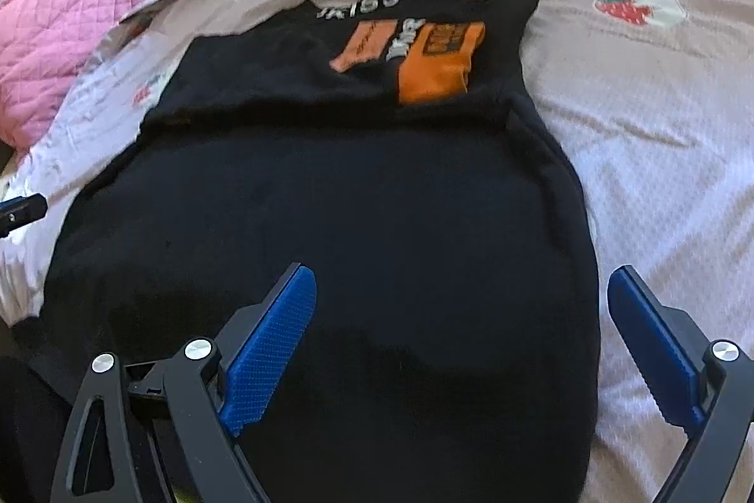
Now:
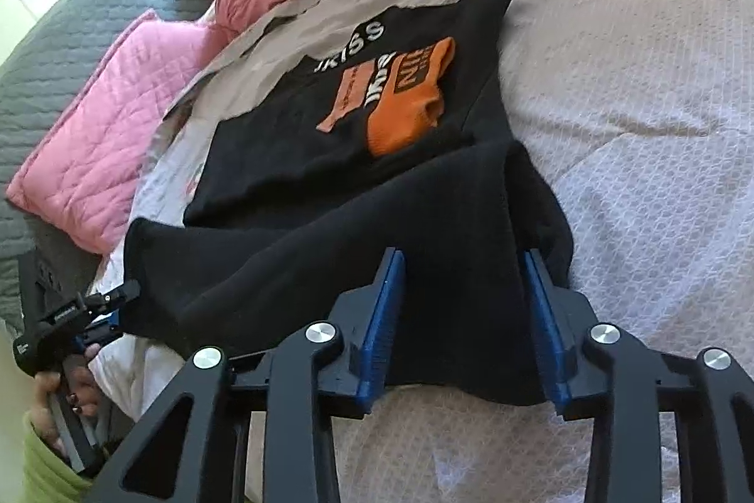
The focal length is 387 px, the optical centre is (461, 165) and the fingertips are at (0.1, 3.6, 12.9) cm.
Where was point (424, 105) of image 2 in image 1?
[459, 71]
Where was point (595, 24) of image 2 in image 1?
[604, 52]
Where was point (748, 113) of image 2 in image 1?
[716, 142]
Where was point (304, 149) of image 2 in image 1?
[315, 79]
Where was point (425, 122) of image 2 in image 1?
[461, 84]
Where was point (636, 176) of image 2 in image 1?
[638, 163]
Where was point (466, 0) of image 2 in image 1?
out of view
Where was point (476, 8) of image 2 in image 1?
[507, 8]
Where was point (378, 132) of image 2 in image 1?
[407, 82]
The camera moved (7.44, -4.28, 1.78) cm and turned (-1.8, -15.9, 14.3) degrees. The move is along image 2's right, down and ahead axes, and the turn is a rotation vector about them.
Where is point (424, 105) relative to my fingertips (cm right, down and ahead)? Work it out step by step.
In image 1: (459, 71)
Lens distortion: small
Without the rotation = (459, 71) rotated by (1.8, 15.9, -14.3) degrees = (542, 45)
Parallax in x = 542 - 424 = 118 px
Pixels from centre = 542 - 461 = 81 px
Depth = (focal length · move right - pixels from centre · move ahead) / parallax = (387 · 7.44 - 81 · 1.78) / 118 = (2879.28 - 144.18) / 118 = 2735.1 / 118 = 23.2 cm
Right of the camera = (x - centre x) · depth / focal length = (424 - 461) · 23.2 / 387 = -2.2 cm
Down from the camera = (y - centre y) · depth / focal length = (105 - 165) · 23.2 / 387 = -3.6 cm
From the fingertips = (right, down, depth) - fingertips = (-2.2, -3.6, 23.2) - (0.1, 3.6, 12.9) = (-2.3, -7.2, 10.3) cm
Would closing now pinch that exact spot? no
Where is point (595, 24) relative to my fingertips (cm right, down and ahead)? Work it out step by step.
In image 1: (604, 52)
Lens distortion: significant, but it mostly cancels in the depth
Without the rotation = (604, 52) rotated by (1.8, 15.9, -14.3) degrees = (703, -31)
Parallax in x = 703 - 595 = 108 px
Pixels from centre = 703 - 461 = 242 px
Depth = (focal length · move right - pixels from centre · move ahead) / parallax = (387 · 7.44 - 242 · 1.78) / 108 = (2879.28 - 430.76) / 108 = 2448.52 / 108 = 22.7 cm
Right of the camera ≈ 8.6 cm
Down from the camera ≈ -9.1 cm
From the fingertips = (right, down, depth) - fingertips = (8.6, -9.1, 22.7) - (0.1, 3.6, 12.9) = (8.5, -12.7, 9.8) cm
Would closing now pinch that exact spot? no
